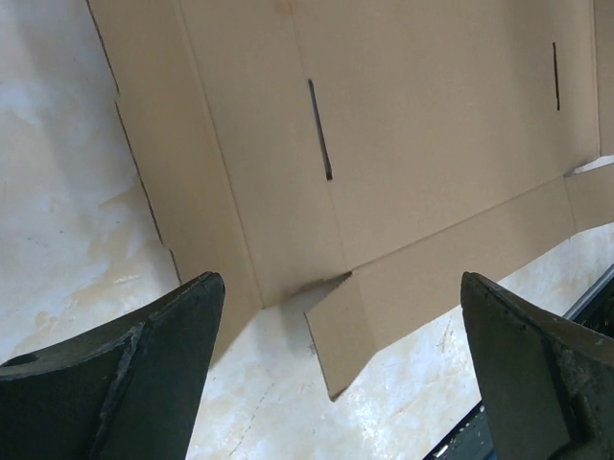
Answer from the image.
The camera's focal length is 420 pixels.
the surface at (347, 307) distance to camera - 260 mm.
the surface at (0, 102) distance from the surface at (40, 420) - 166 mm.
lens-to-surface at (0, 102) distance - 179 mm.
